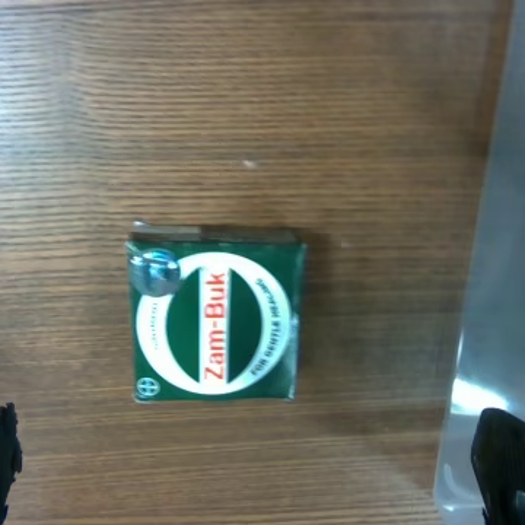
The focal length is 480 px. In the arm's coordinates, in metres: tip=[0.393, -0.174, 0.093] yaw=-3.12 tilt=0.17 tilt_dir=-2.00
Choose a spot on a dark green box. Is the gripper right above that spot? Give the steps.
Dark green box: at (213, 320)
Going straight down, the gripper lands at: (231, 292)
Gap right in the picture ~ -0.006 m
Gap up in the picture ~ -0.010 m
Picture right, in the arm's axes = (cos(yaw), sin(yaw)) = (cos(-3.12), sin(-3.12)) = (-1.000, -0.022)
Picture up, in the arm's axes = (-sin(yaw), cos(yaw)) = (0.022, -1.000)
Move = gap right * picture right + gap up * picture up = -0.006 * (-1.000, -0.022) + (-0.010) * (0.022, -1.000) = (0.006, 0.010) m
Goal = tip + move = (0.393, -0.174) + (0.006, 0.010) = (0.399, -0.164) m
Distance to move = sqrt(0.006**2 + 0.010**2) = 0.012 m
Lined up (within 0.02 m)? 0.012 < 0.02, so yes
